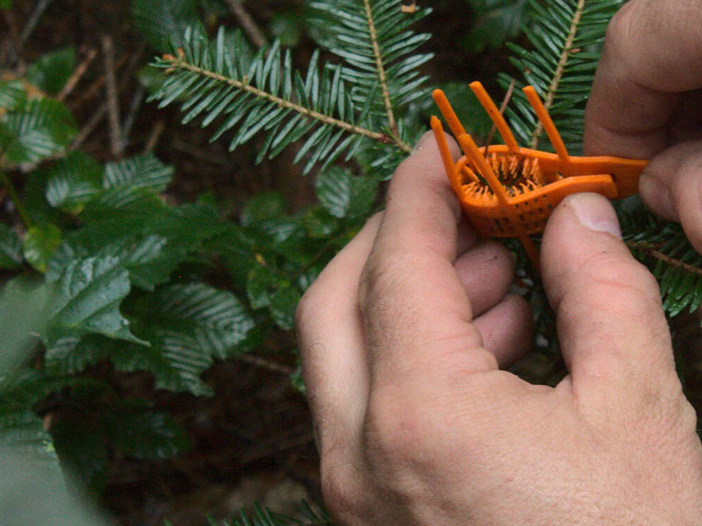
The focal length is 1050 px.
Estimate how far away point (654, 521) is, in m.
0.238
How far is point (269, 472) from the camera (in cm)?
40.6
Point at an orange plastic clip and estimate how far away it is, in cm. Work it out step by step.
Pixel: (522, 173)
Opposite edges: (440, 154), (635, 194)
Size in pixels = √((635 − 440)² + (194 − 154)²) = 199 px
True size ≈ 5.2 cm
Depth = focal length × true size / size in pixels = 1050 × 5.2 / 199 = 27.4 cm
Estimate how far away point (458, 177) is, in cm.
26.8
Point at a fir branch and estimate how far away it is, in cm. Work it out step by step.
Pixel: (267, 98)
Opposite edges: (155, 60), (408, 148)
Size in pixels = √((408 − 155)² + (148 − 60)²) = 268 px
True size ≈ 7.2 cm
Depth = focal length × true size / size in pixels = 1050 × 7.2 / 268 = 28.2 cm
